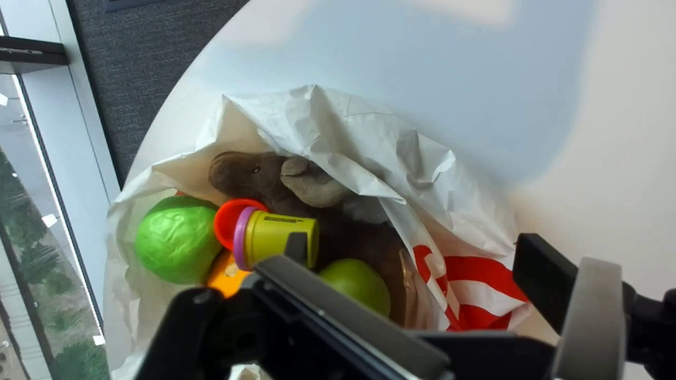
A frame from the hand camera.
Prompt: If this photo were rotated 90 degrees counterclockwise, would the apple-like green fruit at <348, 275> end up above or below the green ball at <177, 246>?
Response: above

Prompt: Splitting the picture with one vertical line so the green ball at <177, 246> and the apple-like green fruit at <348, 275> land on different sides, which side gets the apple-like green fruit at <348, 275>: right or left?
Response: right

